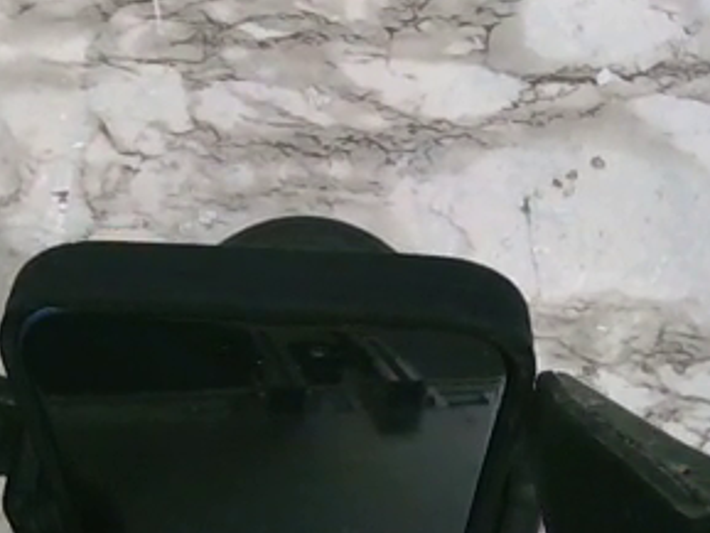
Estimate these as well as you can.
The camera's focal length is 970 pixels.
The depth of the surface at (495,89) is 412 mm.
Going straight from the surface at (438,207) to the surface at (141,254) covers 286 mm.
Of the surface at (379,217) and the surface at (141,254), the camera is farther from the surface at (379,217).
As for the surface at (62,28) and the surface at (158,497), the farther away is the surface at (62,28).
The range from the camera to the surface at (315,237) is 392 mm.
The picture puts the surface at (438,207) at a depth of 405 mm.
